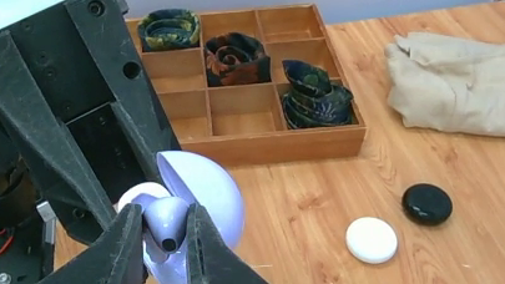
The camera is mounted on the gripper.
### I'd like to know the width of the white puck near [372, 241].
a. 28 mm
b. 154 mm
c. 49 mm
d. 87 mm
c.

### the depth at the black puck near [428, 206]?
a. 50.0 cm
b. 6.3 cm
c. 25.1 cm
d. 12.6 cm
a.

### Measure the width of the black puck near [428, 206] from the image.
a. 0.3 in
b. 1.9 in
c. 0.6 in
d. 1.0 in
b.

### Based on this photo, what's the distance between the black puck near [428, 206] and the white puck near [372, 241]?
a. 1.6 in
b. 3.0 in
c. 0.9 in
b.

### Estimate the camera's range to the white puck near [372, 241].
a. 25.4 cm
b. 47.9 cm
b.

